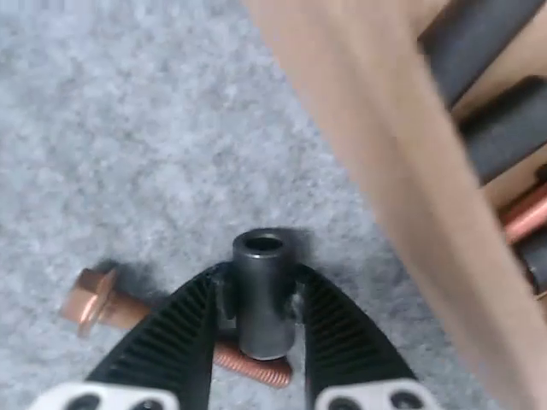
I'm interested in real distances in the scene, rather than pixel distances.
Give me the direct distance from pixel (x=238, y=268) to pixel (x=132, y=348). roughly 0.032 metres
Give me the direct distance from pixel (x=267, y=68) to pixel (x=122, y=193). roughly 0.054 metres
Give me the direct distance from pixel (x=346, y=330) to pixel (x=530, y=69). roughly 0.089 metres
